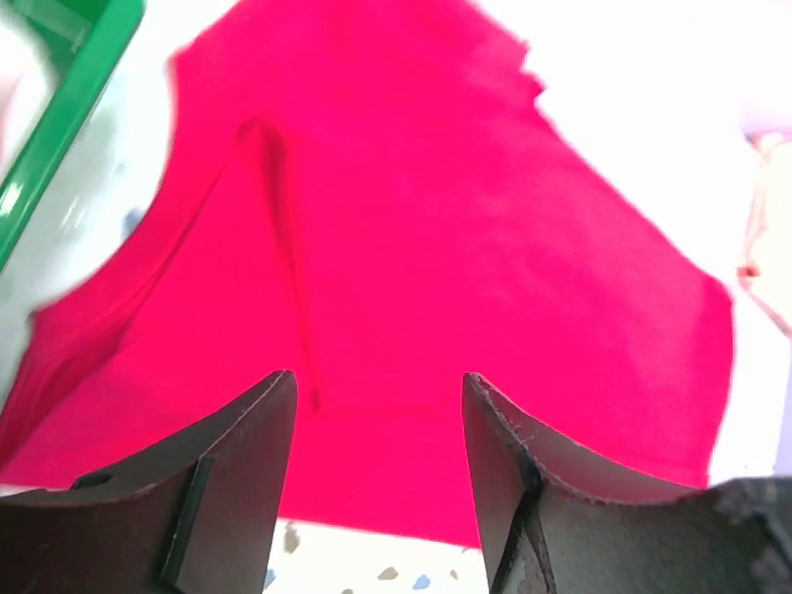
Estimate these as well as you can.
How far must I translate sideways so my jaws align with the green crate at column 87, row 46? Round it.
To be in line with the green crate at column 87, row 46, the fingertips should slide 11 centimeters to the left.

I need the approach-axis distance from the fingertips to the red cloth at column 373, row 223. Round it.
Along where the gripper points, the separation between its tips and the red cloth at column 373, row 223 is 17 centimeters.

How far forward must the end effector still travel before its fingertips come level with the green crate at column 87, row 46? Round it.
The forward offset of the green crate at column 87, row 46 from the gripper's fingertips along the gripper's axis is 12 centimeters.

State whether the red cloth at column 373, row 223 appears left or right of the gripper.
To grasp the red cloth at column 373, row 223, the jaws have to slide left.

